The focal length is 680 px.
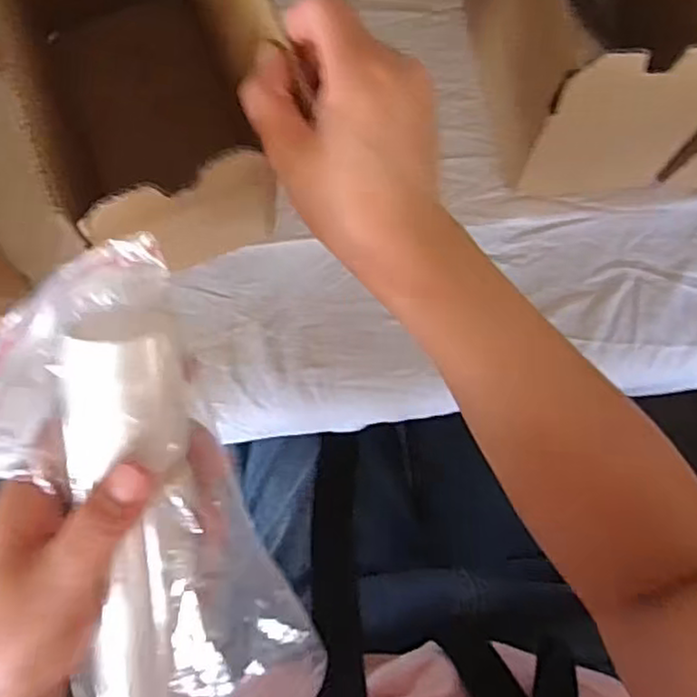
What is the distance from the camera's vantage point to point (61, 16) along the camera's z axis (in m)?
0.434

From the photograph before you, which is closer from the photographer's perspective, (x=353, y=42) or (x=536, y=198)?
(x=353, y=42)

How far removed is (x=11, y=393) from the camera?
0.934 feet

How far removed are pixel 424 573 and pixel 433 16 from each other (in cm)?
42.4

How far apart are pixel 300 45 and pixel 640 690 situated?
31.3 cm

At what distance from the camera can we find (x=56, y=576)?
0.252 meters

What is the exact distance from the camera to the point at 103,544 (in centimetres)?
25.0

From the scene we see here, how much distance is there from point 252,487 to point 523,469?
0.346 m

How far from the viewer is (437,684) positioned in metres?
0.427

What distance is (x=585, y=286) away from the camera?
18.36 inches

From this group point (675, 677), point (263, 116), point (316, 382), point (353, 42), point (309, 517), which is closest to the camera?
point (353, 42)

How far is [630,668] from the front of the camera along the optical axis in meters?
0.324

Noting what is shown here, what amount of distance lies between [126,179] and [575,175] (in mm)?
298

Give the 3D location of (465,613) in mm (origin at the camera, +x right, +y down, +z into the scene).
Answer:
(78, 169, 484)

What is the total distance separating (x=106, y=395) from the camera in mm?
252

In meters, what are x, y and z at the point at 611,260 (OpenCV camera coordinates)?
(0.184, -0.065, 0.469)

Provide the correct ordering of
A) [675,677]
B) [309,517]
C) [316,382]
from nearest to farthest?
[675,677], [316,382], [309,517]

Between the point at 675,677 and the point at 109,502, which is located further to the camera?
the point at 675,677

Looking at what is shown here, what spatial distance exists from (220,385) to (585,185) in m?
0.287

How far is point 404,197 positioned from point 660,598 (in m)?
0.202

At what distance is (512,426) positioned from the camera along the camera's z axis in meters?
0.318

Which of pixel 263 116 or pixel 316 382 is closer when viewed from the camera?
pixel 263 116

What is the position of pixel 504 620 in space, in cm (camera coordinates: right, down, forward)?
(9.9, 16.7, 46.6)
